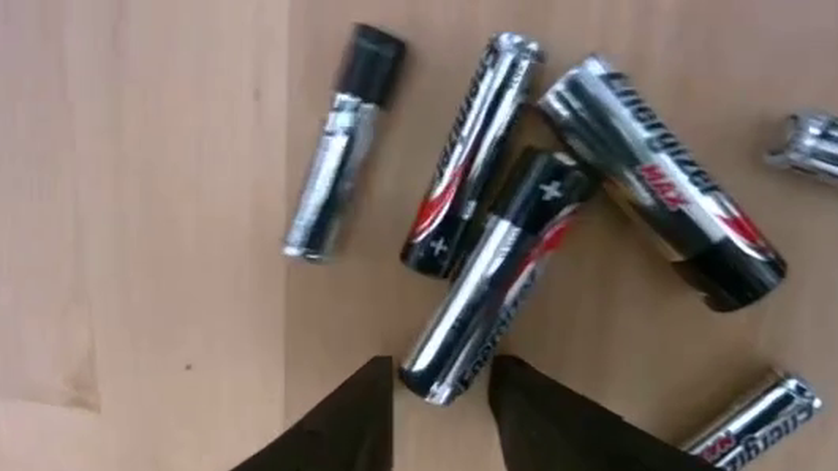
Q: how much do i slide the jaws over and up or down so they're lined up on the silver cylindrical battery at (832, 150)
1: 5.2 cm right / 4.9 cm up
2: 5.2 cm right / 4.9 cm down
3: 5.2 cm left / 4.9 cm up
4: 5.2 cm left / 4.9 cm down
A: 1
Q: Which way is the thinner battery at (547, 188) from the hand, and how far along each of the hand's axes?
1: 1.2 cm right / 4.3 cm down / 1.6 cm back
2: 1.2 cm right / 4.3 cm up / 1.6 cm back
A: 2
